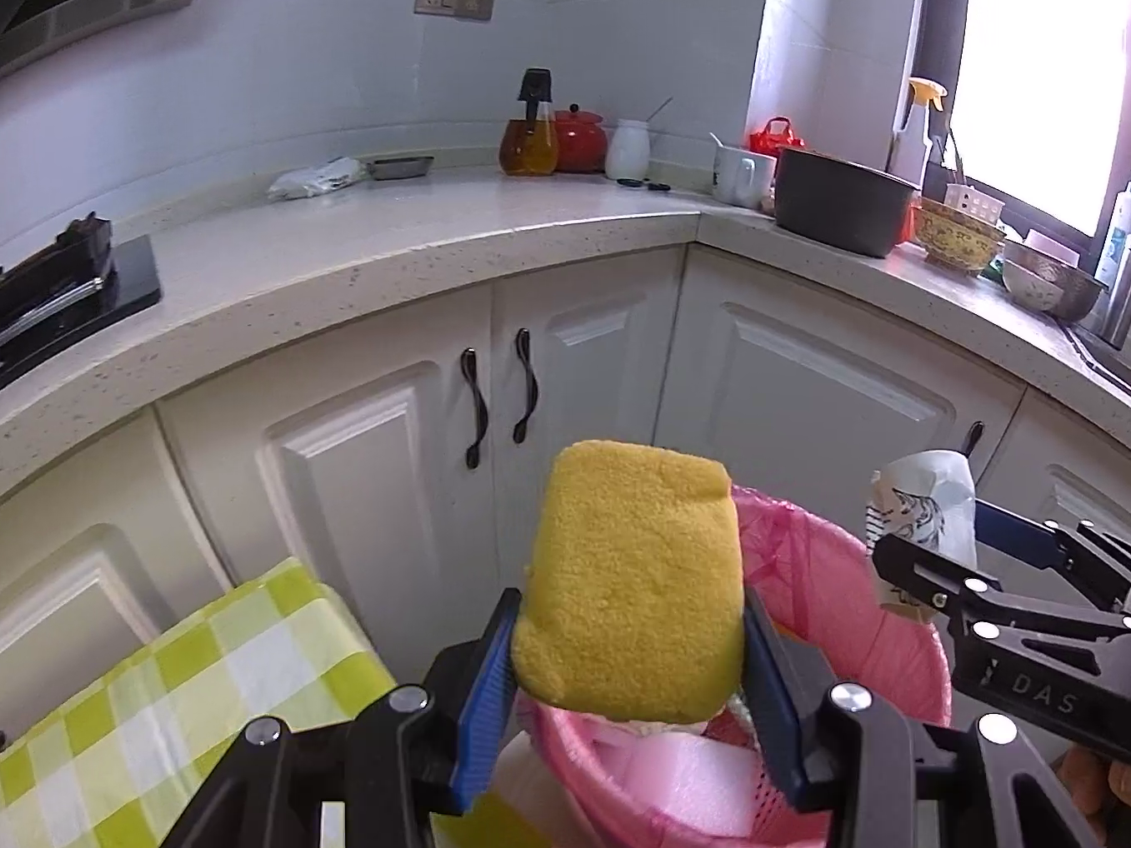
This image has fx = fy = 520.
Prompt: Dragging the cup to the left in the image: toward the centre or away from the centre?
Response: Toward the centre

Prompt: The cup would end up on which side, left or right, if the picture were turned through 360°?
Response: Right

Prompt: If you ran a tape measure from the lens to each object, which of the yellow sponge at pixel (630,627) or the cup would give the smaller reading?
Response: The yellow sponge

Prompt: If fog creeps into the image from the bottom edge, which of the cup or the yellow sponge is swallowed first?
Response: The yellow sponge

